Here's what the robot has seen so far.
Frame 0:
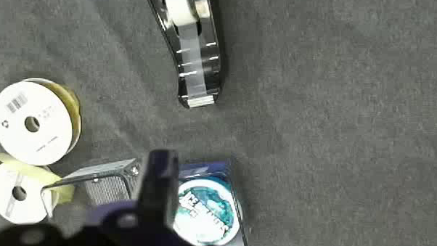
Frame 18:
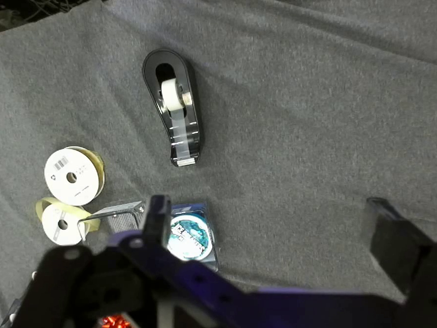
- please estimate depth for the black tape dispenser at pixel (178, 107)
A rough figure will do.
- ~20 inches
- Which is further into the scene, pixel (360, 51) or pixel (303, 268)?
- Pixel (303, 268)
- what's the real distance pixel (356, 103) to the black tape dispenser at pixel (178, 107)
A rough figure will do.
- ~10 inches
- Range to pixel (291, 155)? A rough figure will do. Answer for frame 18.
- ~21 inches
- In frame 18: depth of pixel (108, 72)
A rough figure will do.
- ~22 inches
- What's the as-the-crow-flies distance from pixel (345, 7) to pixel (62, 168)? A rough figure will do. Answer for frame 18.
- ~19 inches
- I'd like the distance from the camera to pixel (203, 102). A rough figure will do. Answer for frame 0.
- ~21 inches
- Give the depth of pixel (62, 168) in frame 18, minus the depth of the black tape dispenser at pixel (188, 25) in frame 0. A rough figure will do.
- 3 inches
